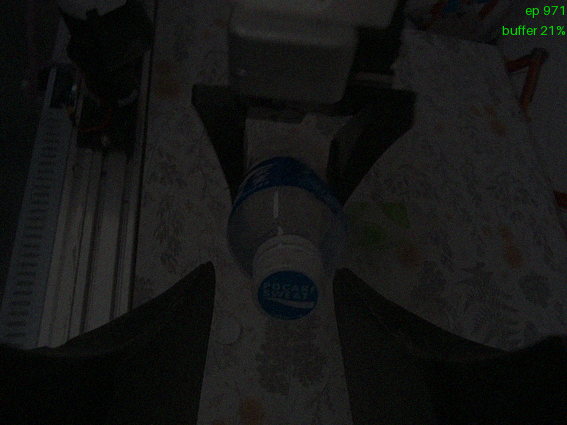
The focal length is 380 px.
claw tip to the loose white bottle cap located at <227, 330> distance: 0.320 m
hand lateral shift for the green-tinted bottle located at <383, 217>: right: 0.140 m
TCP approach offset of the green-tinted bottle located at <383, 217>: 0.249 m
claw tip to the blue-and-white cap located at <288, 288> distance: 0.008 m
